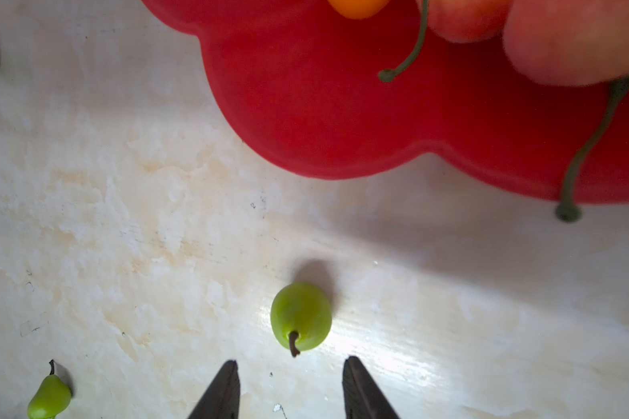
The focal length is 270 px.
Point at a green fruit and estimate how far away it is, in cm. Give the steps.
Location: (299, 315)
Edges: (273, 330), (329, 302)
Apparent size = √((329 − 273)² + (330 − 302)²) = 63 px
Actual size ≈ 3.0 cm
Depth = focal length × actual size / apparent size = 270 × 3.0 / 63 = 12.9 cm
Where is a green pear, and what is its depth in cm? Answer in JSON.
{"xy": [51, 398], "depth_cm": 25.6}
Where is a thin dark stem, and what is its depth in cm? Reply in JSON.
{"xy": [387, 75], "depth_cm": 8.2}
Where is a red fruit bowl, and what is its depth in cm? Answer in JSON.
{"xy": [294, 62], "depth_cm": 10.5}
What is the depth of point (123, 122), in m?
0.191
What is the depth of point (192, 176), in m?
0.173
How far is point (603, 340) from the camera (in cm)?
10.3
